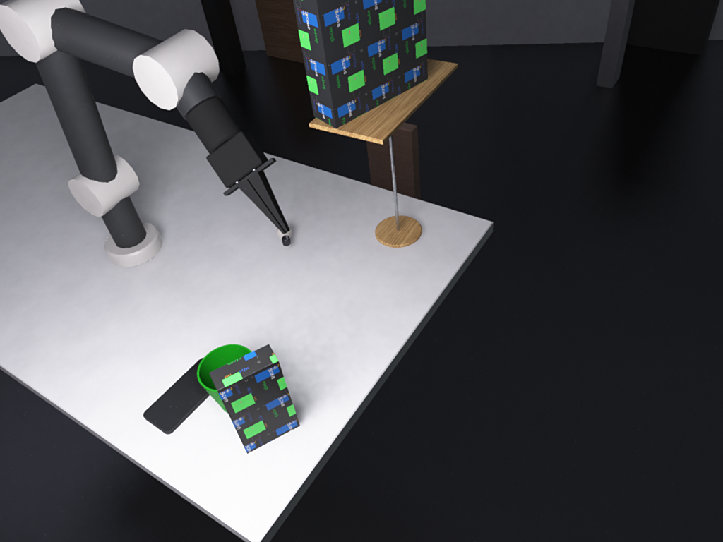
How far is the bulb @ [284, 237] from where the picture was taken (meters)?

1.24 m

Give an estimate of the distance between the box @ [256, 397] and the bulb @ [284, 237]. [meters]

0.46 m

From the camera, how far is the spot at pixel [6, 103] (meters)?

1.89 m

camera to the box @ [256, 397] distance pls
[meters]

0.85 m

